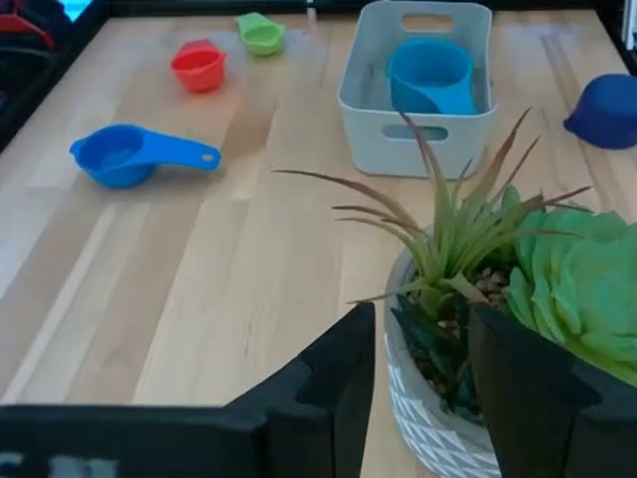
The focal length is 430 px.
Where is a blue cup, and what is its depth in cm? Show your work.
Location: (431, 64)
Edge pixels: (389, 77), (470, 77)
Apparent size = 470 - 389 = 81 px
Real size ≈ 8.0 cm
Depth = focal length · real size / apparent size = 430 · 8.0 / 81 = 42.5 cm
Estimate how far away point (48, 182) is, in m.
0.433
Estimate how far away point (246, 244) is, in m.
0.380
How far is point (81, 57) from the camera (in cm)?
57.3
